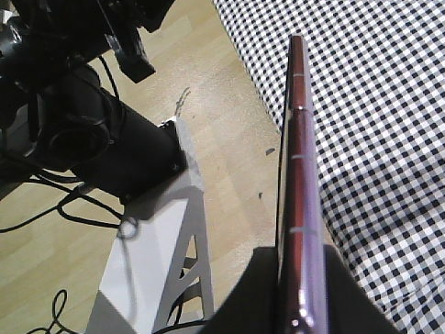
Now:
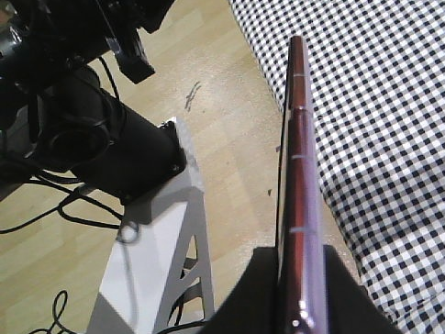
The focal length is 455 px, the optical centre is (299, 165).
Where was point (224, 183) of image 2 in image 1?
[215, 188]
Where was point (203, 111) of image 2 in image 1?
[193, 117]
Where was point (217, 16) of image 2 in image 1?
[205, 23]
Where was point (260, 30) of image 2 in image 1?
[246, 34]
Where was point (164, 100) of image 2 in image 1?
[155, 106]
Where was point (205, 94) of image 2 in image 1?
[194, 99]
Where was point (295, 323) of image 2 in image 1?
moved
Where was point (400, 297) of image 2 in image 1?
[387, 291]
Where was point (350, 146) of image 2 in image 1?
[336, 145]
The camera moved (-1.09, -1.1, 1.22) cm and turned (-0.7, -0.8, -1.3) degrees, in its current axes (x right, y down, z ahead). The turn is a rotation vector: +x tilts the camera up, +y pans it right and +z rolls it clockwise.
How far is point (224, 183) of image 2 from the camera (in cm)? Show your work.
Same point in image 1: (215, 188)
Lens distortion: small
Without the rotation = (215, 188) rotated by (0.7, 0.8, 1.3) degrees = (221, 181)
Disparity in x = 221 − 224 = -3 px, too small to triangulate
Depth ≈ 149.4 cm
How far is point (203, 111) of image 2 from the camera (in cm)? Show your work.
Same point in image 1: (193, 117)
Lens distortion: small
Without the rotation = (193, 117) rotated by (0.7, 0.8, 1.3) degrees = (201, 109)
Disparity in x = 201 − 203 = -2 px, too small to triangulate
Depth ≈ 167.9 cm
